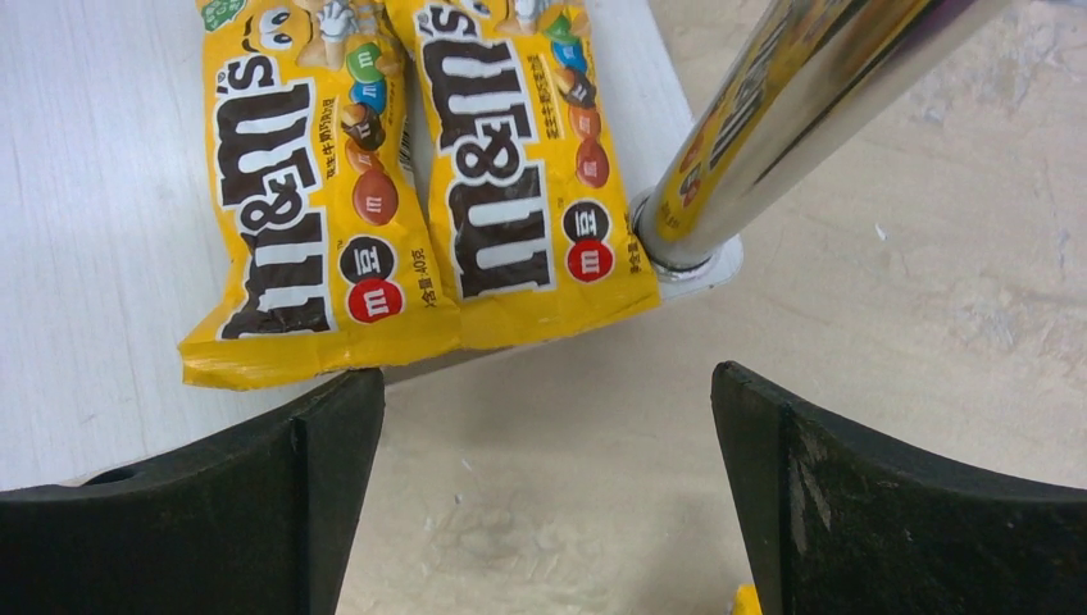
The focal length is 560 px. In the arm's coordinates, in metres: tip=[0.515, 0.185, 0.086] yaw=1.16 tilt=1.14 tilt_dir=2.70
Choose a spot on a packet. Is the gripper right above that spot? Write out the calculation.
Packet: pixel (549, 276)
Going straight down, the gripper lands at: (538, 399)
Offset right in the image ≈ -0.001 m
Offset up in the image ≈ 0.024 m
Image right, in the arm's axes = (cos(yaw), sin(yaw)) = (cos(1.16), sin(1.16)) = (0.399, 0.917)
Image up, in the arm's axes = (-sin(yaw), cos(yaw)) = (-0.917, 0.399)
Move = offset right × image right + offset up × image up = -0.001 × (0.399, 0.917) + 0.024 × (-0.917, 0.399) = (-0.022, 0.009) m
New position = tip + move = (0.515, 0.185) + (-0.022, 0.009) = (0.493, 0.194) m
Distance to move = √((-0.022)² + 0.009²) = 0.024 m
Lined up (within 0.02 m)? 0.024 ≥ 0.02, so no
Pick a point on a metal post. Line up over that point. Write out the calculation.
Metal post: pixel (836, 54)
Going straight down, the gripper lands at: (538, 399)
Offset right in the image ≈ 0.036 m
Offset up in the image ≈ 0.034 m
Image right, in the arm's axes = (cos(yaw), sin(yaw)) = (cos(1.16), sin(1.16)) = (0.399, 0.917)
Image up, in the arm's axes = (-sin(yaw), cos(yaw)) = (-0.917, 0.399)
Move = offset right × image right + offset up × image up = 0.036 × (0.399, 0.917) + 0.034 × (-0.917, 0.399) = (-0.017, 0.047) m
New position = tip + move = (0.515, 0.185) + (-0.017, 0.047) = (0.498, 0.232) m
Distance to move = √((-0.017)² + 0.047²) = 0.050 m
Already lined up (within 0.02 m)? 0.050 ≥ 0.02, so no
